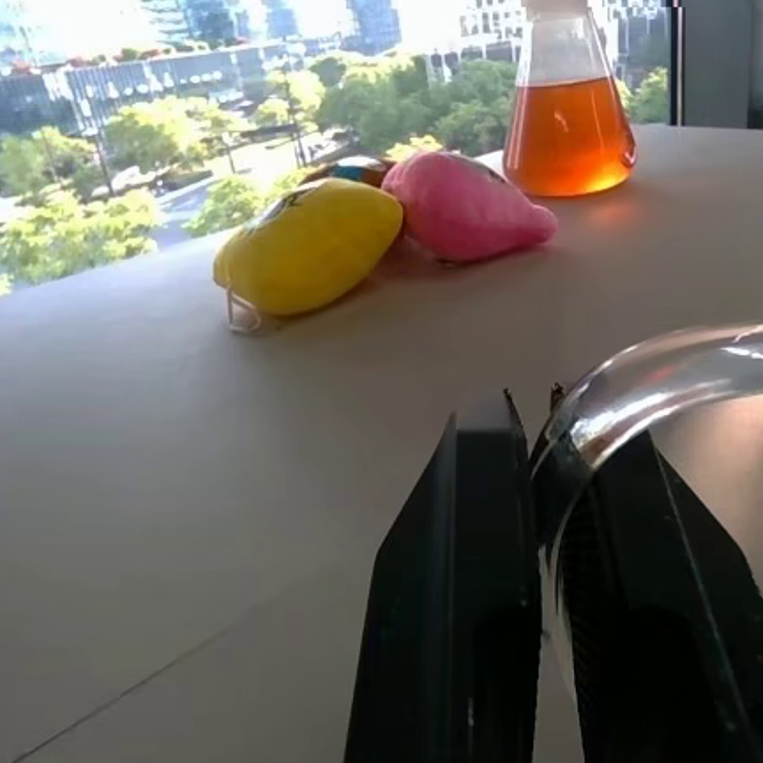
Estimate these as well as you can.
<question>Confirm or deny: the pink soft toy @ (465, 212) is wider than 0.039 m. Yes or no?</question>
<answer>yes</answer>
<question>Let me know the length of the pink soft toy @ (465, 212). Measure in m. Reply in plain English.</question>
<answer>Physically, the pink soft toy @ (465, 212) is about 0.078 m in length.</answer>
